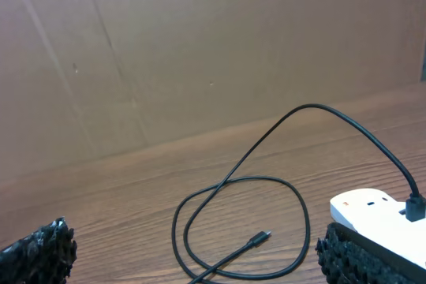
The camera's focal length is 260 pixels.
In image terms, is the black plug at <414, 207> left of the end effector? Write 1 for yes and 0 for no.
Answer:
0
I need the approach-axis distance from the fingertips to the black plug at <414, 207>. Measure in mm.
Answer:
That'd be 96 mm.
